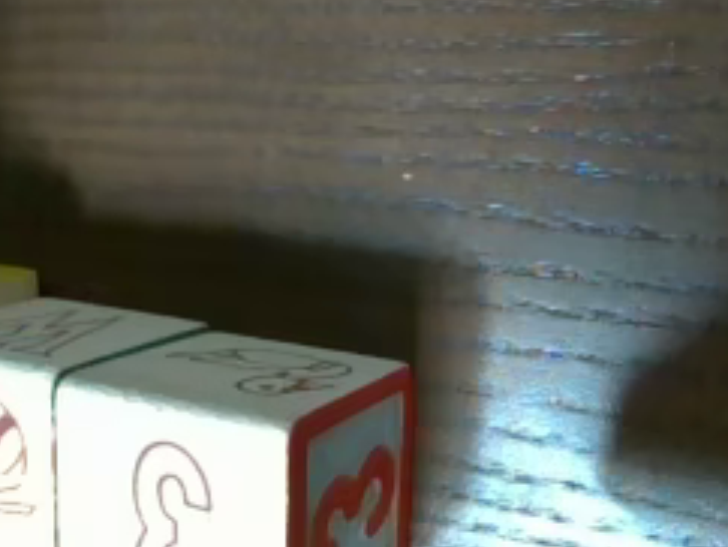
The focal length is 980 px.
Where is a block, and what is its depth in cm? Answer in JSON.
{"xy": [233, 434], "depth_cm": 9.6}
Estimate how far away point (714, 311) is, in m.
0.107
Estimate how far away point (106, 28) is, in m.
0.132
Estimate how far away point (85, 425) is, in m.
0.103
